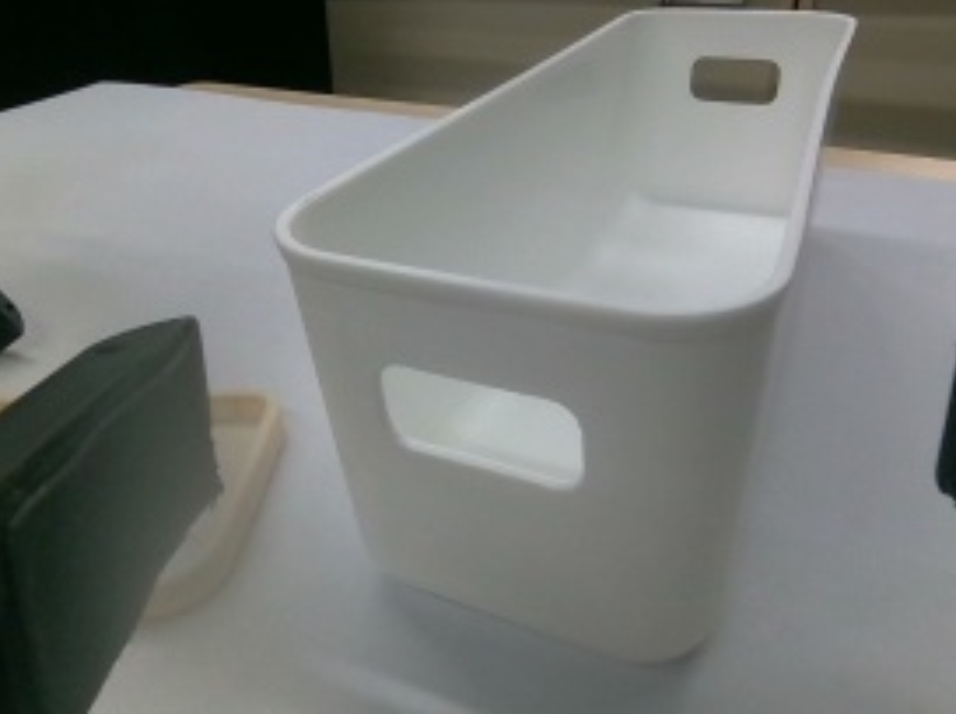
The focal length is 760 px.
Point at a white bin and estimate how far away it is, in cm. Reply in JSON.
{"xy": [499, 309], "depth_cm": 12.6}
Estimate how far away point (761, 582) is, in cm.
19.2
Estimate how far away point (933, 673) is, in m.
0.17
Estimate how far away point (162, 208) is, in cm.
42.3
